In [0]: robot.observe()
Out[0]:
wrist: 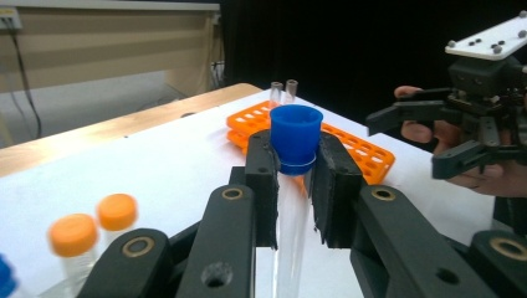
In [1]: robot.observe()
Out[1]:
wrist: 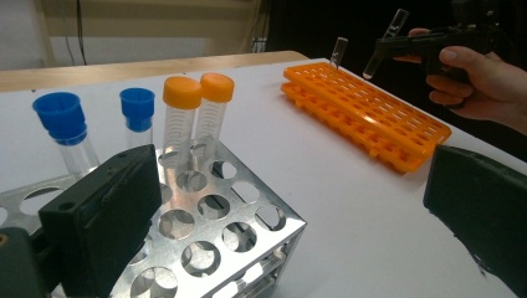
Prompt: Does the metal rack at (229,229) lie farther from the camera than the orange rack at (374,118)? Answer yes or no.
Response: No.

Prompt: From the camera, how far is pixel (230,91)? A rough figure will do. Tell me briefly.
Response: It's about 6 inches away.

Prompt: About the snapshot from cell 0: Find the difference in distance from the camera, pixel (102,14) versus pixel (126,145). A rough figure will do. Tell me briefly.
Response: Close to 36 inches.

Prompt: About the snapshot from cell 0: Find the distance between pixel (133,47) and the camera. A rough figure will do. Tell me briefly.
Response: The depth is 59 inches.

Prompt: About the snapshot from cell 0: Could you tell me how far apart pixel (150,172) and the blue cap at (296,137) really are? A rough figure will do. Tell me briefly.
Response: My estimate is 13 inches.

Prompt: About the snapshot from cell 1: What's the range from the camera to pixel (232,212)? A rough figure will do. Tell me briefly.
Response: The depth is 6 inches.

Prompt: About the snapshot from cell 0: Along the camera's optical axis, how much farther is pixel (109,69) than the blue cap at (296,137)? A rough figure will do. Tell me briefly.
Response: Just about 55 inches.

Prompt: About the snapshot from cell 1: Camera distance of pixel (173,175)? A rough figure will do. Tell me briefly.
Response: That's 7 inches.

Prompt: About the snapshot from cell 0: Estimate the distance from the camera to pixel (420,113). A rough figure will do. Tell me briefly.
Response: 12 inches.

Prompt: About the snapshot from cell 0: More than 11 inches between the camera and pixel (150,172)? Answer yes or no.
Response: Yes.

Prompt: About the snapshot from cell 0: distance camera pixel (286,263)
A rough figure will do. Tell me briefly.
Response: About 4 inches from the camera.

